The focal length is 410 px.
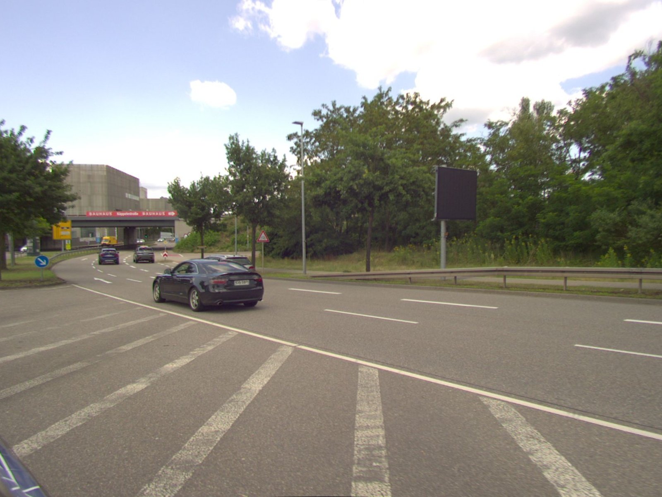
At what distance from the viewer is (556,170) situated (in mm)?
22678

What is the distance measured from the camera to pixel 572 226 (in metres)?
21.6

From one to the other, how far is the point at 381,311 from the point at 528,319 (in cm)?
343

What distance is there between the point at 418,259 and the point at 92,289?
20.3 m

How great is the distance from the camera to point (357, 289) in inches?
673

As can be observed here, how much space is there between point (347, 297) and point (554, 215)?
45.6 feet

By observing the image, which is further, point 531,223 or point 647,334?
point 531,223

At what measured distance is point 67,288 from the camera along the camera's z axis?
18424 mm

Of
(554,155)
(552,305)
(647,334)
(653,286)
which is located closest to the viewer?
(647,334)

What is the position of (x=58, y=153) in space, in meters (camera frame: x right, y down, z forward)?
(-13.26, -4.50, 19.92)

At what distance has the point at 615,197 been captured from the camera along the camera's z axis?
62.9 feet

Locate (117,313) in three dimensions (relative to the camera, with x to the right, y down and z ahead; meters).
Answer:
(-5.36, 1.58, 10.26)

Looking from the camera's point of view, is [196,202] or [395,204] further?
[196,202]

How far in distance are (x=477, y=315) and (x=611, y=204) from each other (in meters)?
13.8

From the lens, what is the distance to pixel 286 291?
375 inches

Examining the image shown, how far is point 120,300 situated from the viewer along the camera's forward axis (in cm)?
1330

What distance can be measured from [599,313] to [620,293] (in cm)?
304

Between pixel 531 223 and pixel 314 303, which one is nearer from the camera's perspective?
pixel 314 303

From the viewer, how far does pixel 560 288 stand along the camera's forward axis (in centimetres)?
1387

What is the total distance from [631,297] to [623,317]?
3247 millimetres

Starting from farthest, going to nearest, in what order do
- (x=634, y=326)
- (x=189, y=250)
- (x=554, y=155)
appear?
(x=189, y=250), (x=554, y=155), (x=634, y=326)

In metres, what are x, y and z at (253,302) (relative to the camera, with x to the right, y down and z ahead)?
(-1.71, 1.15, 9.16)

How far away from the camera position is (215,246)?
7329 cm
